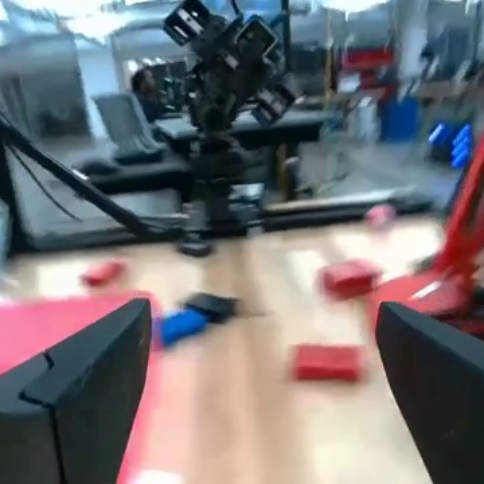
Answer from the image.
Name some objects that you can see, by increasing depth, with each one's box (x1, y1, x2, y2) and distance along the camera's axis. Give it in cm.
red block: [292, 344, 363, 382]; 37.8 cm
blue and black object: [159, 309, 208, 348]; 46.4 cm
red block: [319, 259, 382, 301]; 50.8 cm
red block: [82, 259, 125, 288]; 61.9 cm
pink round object: [366, 204, 395, 227]; 72.8 cm
black desk: [86, 153, 192, 203]; 112.6 cm
gray office chair: [94, 93, 164, 165]; 150.8 cm
blue and black object: [428, 122, 473, 169]; 495.5 cm
blue bin: [379, 98, 421, 143]; 570.3 cm

